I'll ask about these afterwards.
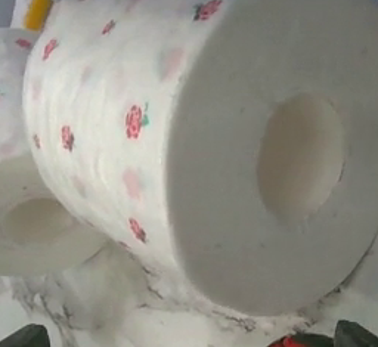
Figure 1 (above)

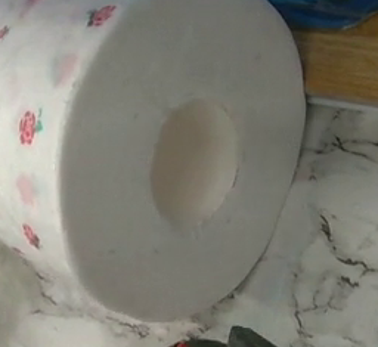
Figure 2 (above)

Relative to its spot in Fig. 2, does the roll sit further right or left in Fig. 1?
Right.
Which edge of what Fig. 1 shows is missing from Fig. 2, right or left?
Left.
